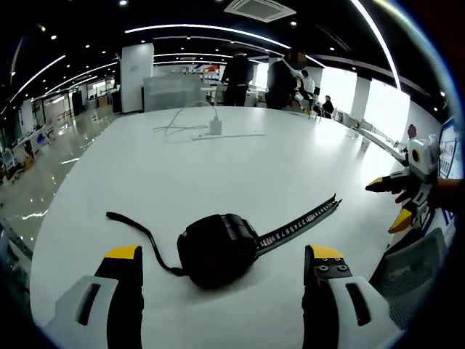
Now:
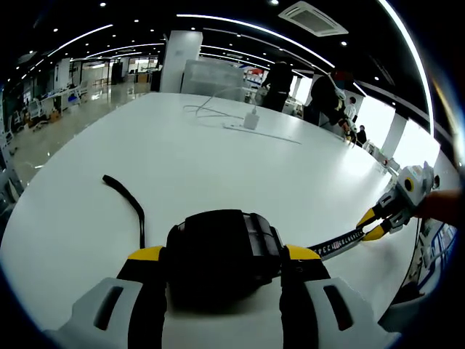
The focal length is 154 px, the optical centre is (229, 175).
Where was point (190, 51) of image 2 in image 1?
[144, 64]
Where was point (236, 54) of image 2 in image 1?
[189, 56]
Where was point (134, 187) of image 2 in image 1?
[135, 215]
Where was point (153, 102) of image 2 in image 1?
[122, 130]
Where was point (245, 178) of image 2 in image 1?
[221, 182]
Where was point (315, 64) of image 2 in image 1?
[269, 48]
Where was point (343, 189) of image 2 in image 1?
[312, 167]
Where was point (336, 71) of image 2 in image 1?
[290, 53]
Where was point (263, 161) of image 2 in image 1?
[233, 163]
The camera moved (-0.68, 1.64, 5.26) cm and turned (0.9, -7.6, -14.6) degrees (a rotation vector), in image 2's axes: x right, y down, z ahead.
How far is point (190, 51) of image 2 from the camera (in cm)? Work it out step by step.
Match in image 1: (144, 64)
Lens distortion: too large to triangulate
Depth ≈ 364.7 cm
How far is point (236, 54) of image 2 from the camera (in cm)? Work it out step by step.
Match in image 1: (189, 56)
Lens distortion: too large to triangulate
Depth ≈ 487.2 cm
